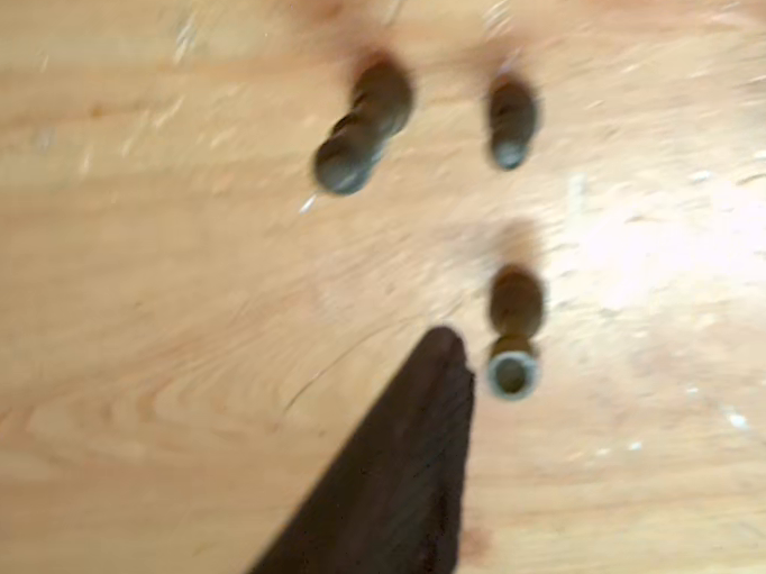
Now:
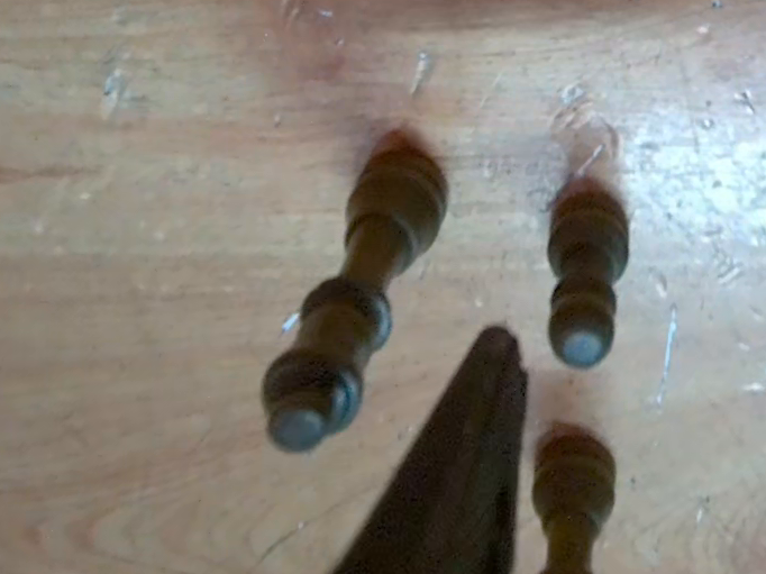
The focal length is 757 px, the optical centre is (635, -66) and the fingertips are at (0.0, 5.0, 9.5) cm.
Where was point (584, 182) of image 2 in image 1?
[507, 75]
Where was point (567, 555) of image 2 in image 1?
[516, 336]
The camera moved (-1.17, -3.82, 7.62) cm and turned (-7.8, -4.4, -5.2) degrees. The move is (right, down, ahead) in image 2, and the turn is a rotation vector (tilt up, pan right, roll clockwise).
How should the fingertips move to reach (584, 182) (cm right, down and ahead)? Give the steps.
Match in image 1: (507, 75)
Lens distortion: small
With the camera's turn undone = (507, 75) rotated by (7.8, 4.4, 5.2) degrees = (560, -40)
Parallax in y = -40 - 182 = -222 px
Pixels from centre = -40 - (-66) = 26 px
Depth = (focal length * move down - pixels from centre * move ahead) / parallax = (757 * (-3.82) - 26 * 7.62) / (-222) = (-2891.74 - 198.12) / (-222) = -3089.86 / (-222) = 13.9 cm
Right of the camera: about -0.9 cm
Down from the camera: about 4.3 cm
Offset = (right, down, depth) - fingertips = (-0.9, 4.3, 13.9) - (0.0, 5.0, 9.5) = (-0.9, -0.7, 4.4) cm
Between the fingers? no
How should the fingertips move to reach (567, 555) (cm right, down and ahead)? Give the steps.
Match in image 1: (516, 336)
Lens distortion: small
With the camera's turn undone = (516, 336) rotated by (7.8, 4.4, 5.2) degrees = (551, 200)
Parallax in y = 200 - 555 = -355 px
Pixels from centre = 200 - (-66) = 266 px
Depth = (focal length * move down - pixels from centre * move ahead) / parallax = (757 * (-3.82) - 266 * 7.62) / (-355) = (-2891.74 - 2026.92) / (-355) = -4918.66 / (-355) = 13.9 cm
Right of the camera: about -1.3 cm
Down from the camera: about 10.7 cm
Offset = (right, down, depth) - fingertips = (-1.3, 10.7, 13.9) - (0.0, 5.0, 9.5) = (-1.3, 5.7, 4.4) cm
Between the fingers? no
